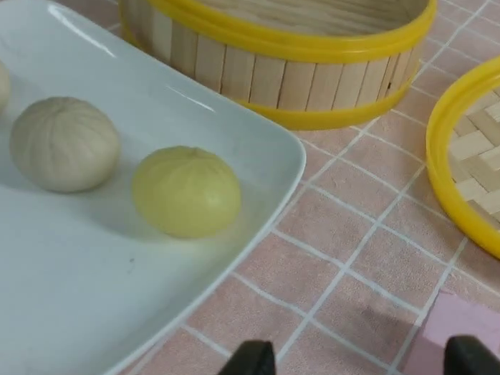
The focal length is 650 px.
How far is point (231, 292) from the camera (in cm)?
33.0
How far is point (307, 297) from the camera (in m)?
0.336
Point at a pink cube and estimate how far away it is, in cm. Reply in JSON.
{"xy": [457, 316], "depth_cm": 30.4}
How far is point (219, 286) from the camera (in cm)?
33.0
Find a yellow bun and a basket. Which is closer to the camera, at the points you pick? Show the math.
Yellow bun: pixel (186, 193), depth ≈ 31.4 cm
Basket: pixel (269, 46), depth ≈ 38.7 cm
Depths: 31.4 < 38.7
Closer to the camera: yellow bun
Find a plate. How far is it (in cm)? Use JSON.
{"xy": [27, 286], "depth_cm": 30.1}
